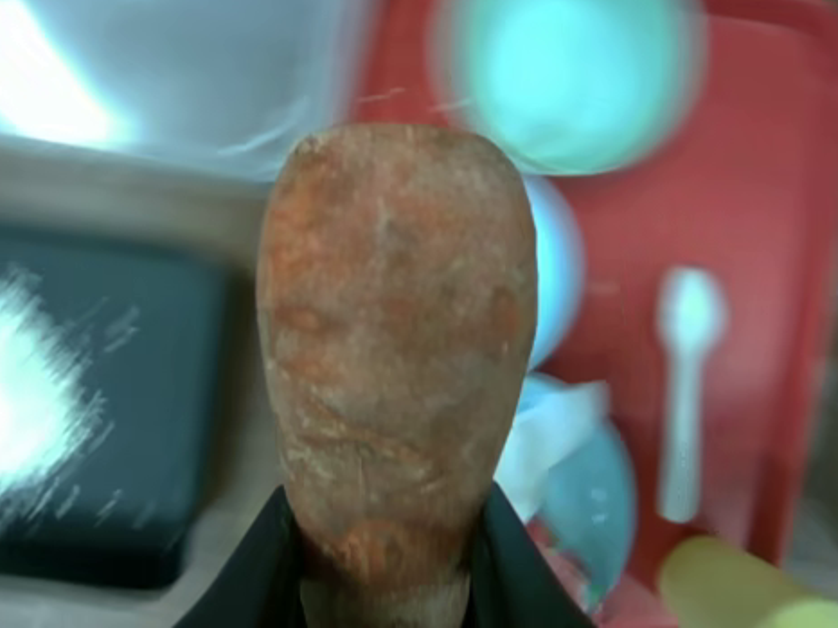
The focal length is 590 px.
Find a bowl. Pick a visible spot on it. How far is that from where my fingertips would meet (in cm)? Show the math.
Where the fingertips would meet: pixel (385, 512), depth ≈ 9.5 cm
Bowl: pixel (567, 60), depth ≈ 32.1 cm
Ahead = object depth − fingertip depth = 32.1 − 9.5 = 22.6 cm
Right of the fingertips ≈ 9.8 cm
Down from the fingertips ≈ -17.0 cm
Straight-line distance = √(ahead² + right² + down²) = √(22.6² + 9.8² + (-17.0)²) = 29.9 cm
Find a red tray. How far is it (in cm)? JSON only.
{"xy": [732, 206], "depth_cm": 34.7}
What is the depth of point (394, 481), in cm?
6.4
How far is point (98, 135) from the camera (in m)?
0.30
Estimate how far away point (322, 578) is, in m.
0.07
